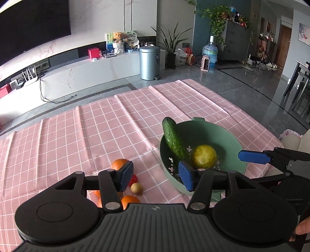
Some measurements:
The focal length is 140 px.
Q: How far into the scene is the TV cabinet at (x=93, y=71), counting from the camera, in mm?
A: ~1464 mm
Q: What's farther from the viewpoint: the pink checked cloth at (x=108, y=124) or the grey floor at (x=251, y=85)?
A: The grey floor
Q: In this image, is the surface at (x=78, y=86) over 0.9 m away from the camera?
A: Yep
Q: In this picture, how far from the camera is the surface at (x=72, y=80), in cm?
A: ~138.1 cm
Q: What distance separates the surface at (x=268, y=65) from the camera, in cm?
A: ~353.9 cm
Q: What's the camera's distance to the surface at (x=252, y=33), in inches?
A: ~91.0 in
